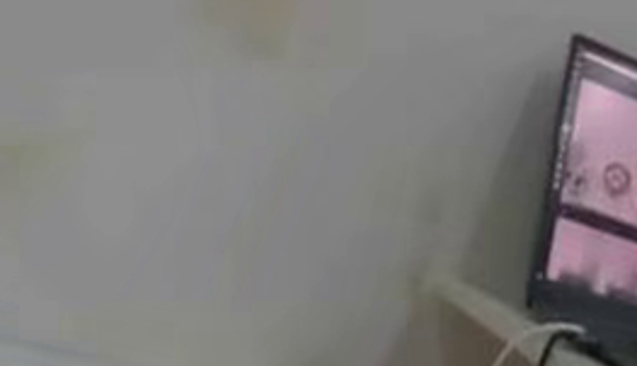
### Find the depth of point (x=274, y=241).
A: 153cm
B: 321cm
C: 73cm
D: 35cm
C

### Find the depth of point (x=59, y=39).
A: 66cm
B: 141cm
A

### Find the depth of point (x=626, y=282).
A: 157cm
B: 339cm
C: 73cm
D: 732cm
C

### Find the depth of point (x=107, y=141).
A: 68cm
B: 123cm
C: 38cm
A

